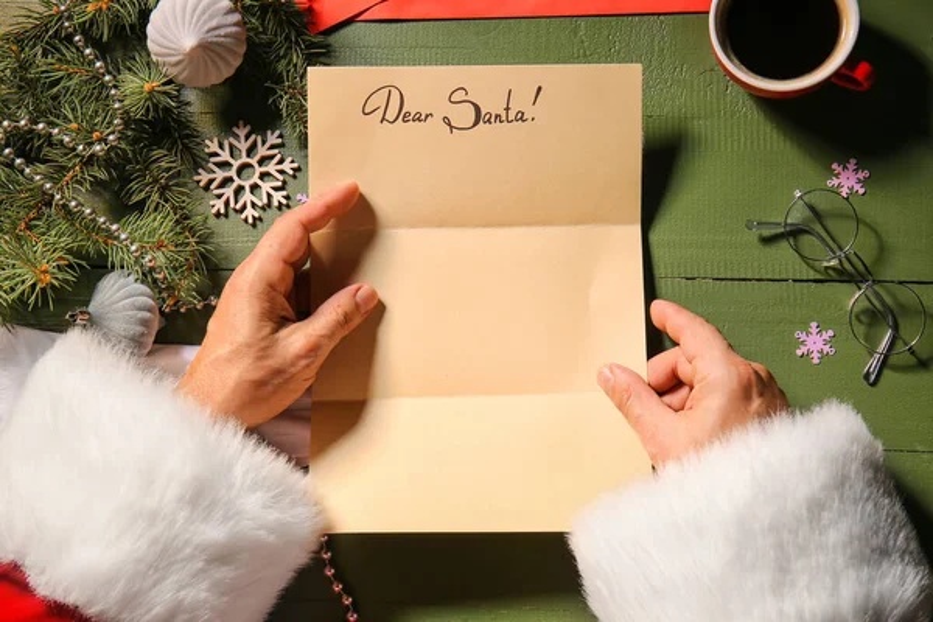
Width across the eyeglass lens near <821, 226>, please. Answer in centimetres. Roughly is fine.
5 centimeters
Estimate, in the real 3D scene, the distance from the wooden snowflake ornament near <246, 173> to the eyeglass lens near <821, 226>. Answer in centimetres. Roughly is fine.
38 centimeters
Give me the range from the camera to the eyeglass lens near <821, 226>. Answer in centimetres. Roughly is fine.
71 centimeters
How long is the eyeglasses, measured along its longest visible side (centimetres)? Roughly is fine.
13 centimeters
Can you estimate how wide the beige letter card actually is (centimetres)? Roughly is fine.
21 centimeters
